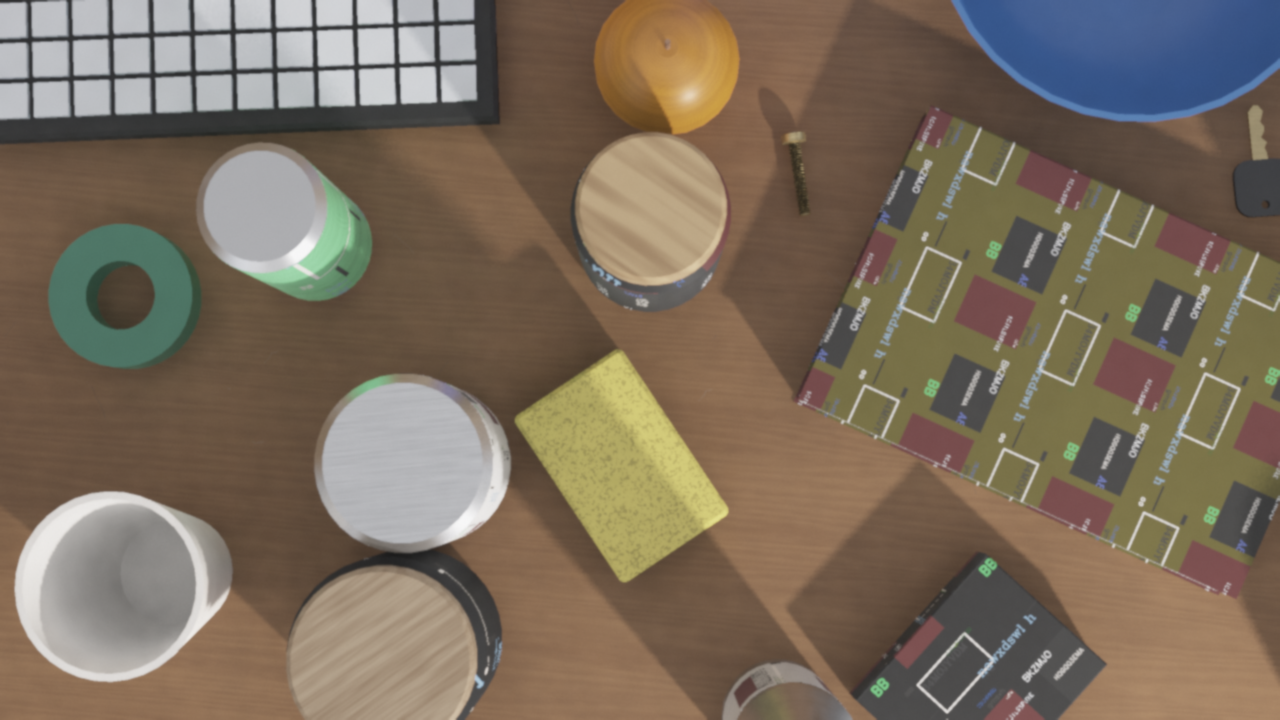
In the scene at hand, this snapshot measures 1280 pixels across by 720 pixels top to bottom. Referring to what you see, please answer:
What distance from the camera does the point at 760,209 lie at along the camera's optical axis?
892mm

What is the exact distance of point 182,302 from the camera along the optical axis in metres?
0.870

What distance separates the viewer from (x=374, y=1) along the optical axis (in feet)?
2.889

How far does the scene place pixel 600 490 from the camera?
0.856 meters

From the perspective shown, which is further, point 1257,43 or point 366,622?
point 1257,43

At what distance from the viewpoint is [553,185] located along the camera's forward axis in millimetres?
892

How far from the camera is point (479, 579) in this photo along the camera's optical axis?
0.872m

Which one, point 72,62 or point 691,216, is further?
point 72,62

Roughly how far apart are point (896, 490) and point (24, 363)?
16.32 inches

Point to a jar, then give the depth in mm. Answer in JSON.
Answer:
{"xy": [394, 641], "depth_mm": 768}

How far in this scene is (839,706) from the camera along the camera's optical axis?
767mm

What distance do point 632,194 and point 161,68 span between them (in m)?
0.254

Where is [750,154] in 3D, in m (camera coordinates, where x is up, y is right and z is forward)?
(0.097, 0.052, 0.893)

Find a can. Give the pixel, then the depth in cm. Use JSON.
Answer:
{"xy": [283, 222], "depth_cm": 75.7}

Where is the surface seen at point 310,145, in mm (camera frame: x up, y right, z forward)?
(102, -156, 894)

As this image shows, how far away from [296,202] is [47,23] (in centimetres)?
20.8

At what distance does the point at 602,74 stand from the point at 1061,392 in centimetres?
25.4

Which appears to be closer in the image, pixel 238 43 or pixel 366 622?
pixel 366 622

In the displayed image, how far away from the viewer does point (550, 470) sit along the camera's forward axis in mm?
857
